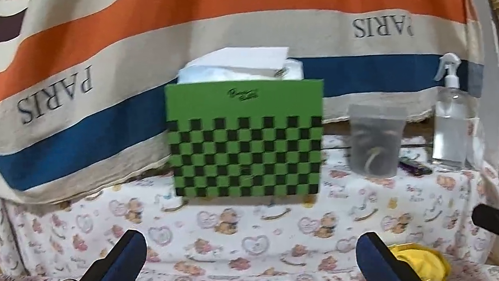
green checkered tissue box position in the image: <245, 149>
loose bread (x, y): loose bread not found
